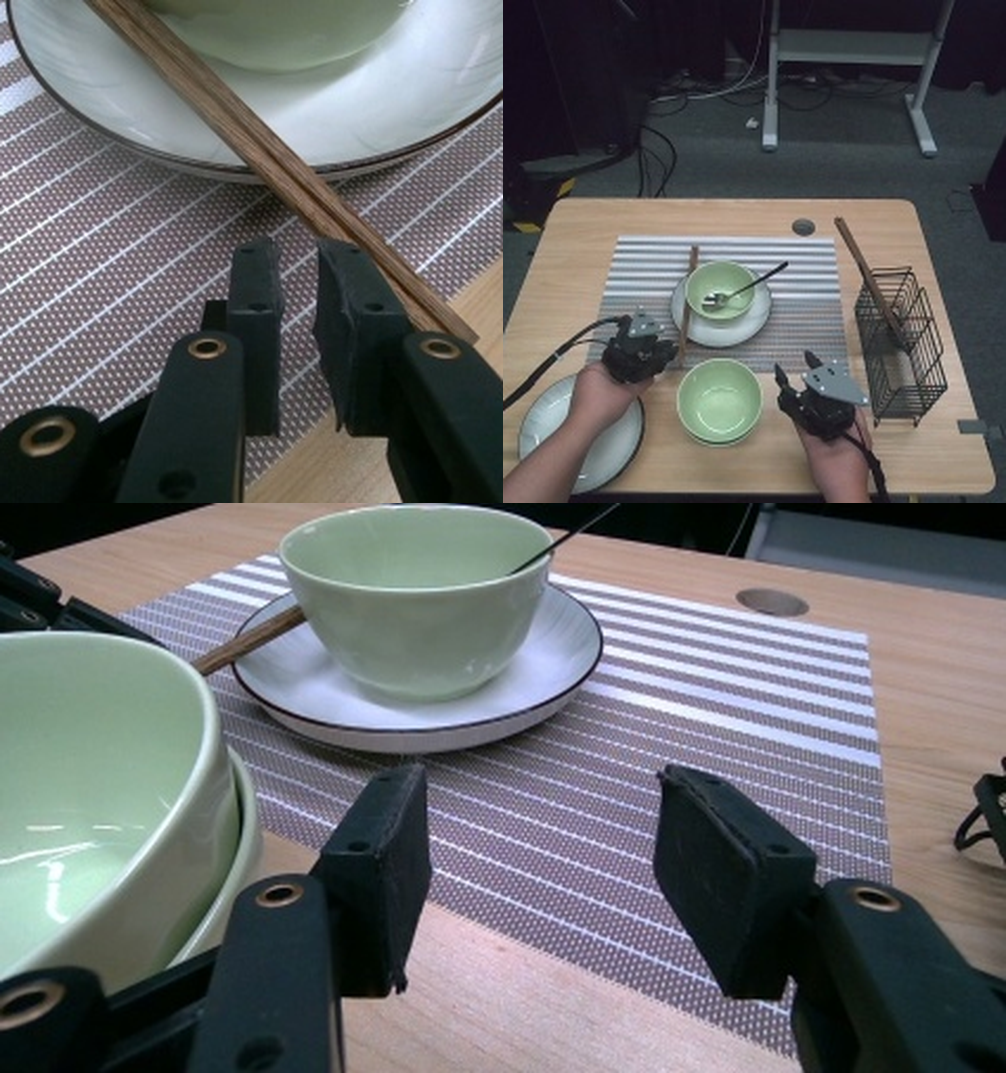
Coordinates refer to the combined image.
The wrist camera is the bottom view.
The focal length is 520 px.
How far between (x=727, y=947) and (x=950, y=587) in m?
1.886

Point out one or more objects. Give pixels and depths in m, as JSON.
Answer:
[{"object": "white plate", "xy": [540, 666], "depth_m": 0.278}]

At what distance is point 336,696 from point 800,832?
21.7 centimetres

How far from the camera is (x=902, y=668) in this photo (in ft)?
0.994

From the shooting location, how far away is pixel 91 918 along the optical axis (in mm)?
76

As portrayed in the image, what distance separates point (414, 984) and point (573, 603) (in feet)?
0.703

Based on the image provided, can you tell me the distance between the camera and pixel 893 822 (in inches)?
8.17

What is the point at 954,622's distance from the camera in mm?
352

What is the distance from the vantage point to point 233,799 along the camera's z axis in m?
0.117

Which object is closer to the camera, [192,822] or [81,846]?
[192,822]

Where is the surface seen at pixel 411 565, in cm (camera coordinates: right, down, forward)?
(-4.9, -12.1, 28.0)

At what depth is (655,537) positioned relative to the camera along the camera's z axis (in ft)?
6.155

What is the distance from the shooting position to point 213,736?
0.105 meters

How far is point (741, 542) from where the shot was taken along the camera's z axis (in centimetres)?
176.5

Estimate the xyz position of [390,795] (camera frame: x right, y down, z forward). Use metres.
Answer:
(-0.019, 0.001, 0.086)

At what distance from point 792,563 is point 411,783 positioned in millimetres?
1843

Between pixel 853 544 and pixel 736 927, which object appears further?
pixel 853 544

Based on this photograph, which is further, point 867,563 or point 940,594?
point 867,563
